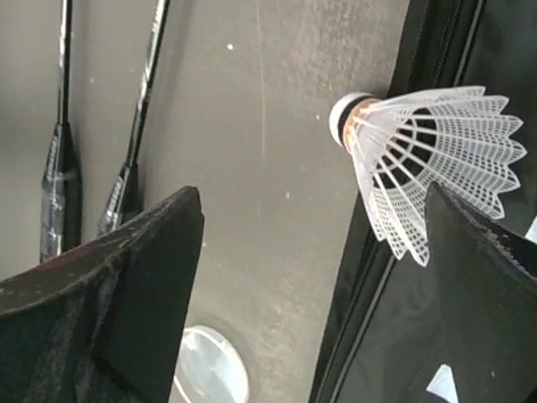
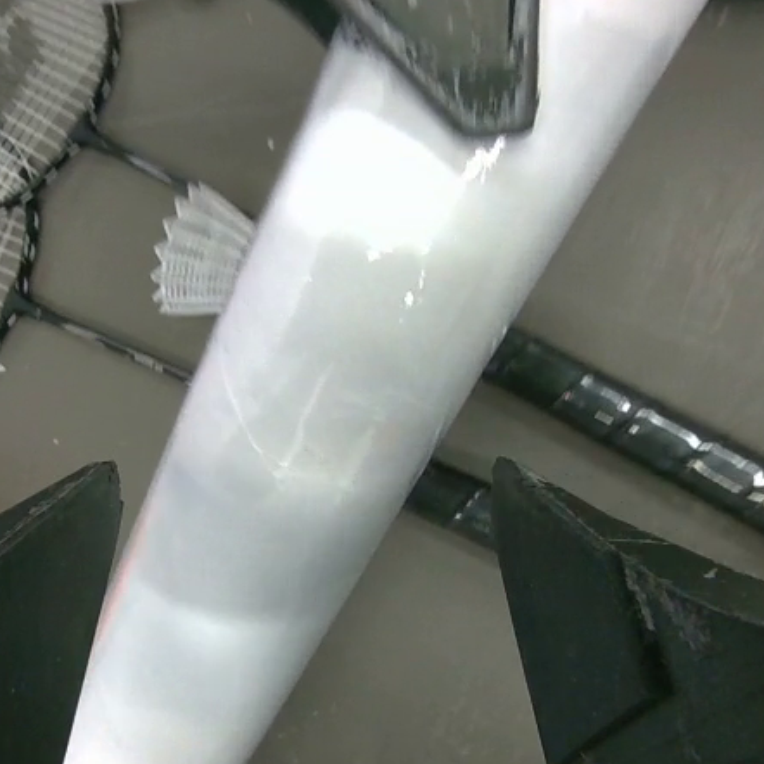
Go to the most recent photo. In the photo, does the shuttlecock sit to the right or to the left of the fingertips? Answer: Left.
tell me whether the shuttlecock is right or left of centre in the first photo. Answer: Right.
